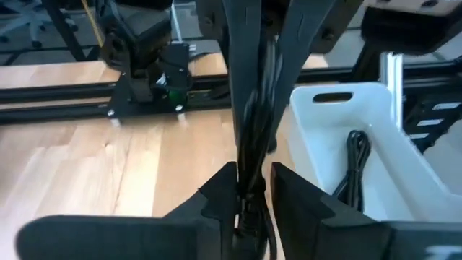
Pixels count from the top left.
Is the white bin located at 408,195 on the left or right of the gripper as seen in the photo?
Should be right.
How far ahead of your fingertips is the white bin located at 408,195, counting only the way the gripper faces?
0.143 m more.
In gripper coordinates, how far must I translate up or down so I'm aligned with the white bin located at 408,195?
The gripper should go 0.113 m down.
